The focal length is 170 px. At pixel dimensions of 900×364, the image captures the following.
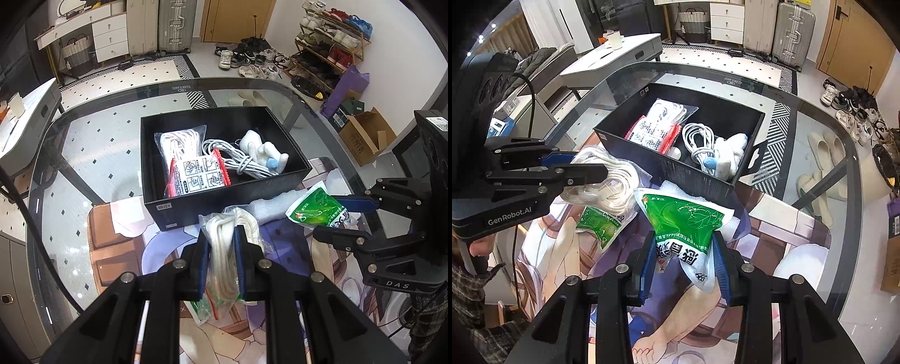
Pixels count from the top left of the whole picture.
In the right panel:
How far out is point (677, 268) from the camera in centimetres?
18.3

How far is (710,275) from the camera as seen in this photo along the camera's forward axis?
116 mm

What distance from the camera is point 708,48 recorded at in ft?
4.24

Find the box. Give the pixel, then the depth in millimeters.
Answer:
(695, 179), 154 millimeters

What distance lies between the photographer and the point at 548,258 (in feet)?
0.64

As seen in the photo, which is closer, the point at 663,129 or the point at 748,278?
the point at 748,278

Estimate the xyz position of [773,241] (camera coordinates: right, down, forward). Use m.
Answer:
(0.109, 0.058, 0.184)

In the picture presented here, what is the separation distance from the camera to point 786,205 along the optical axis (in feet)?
0.65

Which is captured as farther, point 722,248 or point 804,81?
point 804,81

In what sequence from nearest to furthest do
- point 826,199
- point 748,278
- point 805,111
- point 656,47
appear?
1. point 748,278
2. point 805,111
3. point 826,199
4. point 656,47

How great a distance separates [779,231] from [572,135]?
47.8cm

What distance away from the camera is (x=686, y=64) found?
36.8 cm

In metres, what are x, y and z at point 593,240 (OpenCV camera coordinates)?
(-0.122, 0.061, 0.203)

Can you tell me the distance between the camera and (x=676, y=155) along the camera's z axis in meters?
0.24

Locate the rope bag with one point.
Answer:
[609,185]

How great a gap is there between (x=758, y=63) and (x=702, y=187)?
1.68 metres

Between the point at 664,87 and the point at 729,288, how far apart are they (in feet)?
0.83

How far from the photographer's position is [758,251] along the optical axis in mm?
182

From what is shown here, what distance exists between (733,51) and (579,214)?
1.80 m
